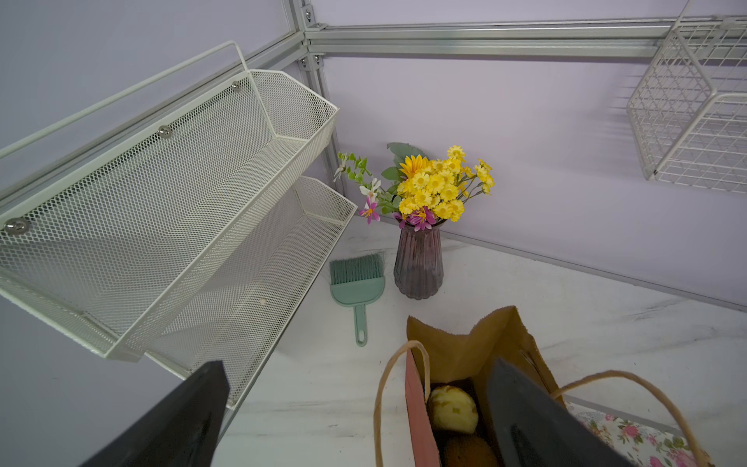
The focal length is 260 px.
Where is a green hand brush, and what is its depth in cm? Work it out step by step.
Location: (356, 274)
Edges: (355, 258), (362, 346)
Size in the image = sqrt((362 - 355)^2 + (346 - 258)^2) = 88 px
True size: about 18.8 cm
Distance from the camera = focal length * true size / size in the image = 260 * 18.8 / 88 = 55.5 cm
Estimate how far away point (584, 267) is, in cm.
55.1
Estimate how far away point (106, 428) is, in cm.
33.6
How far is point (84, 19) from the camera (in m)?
0.24
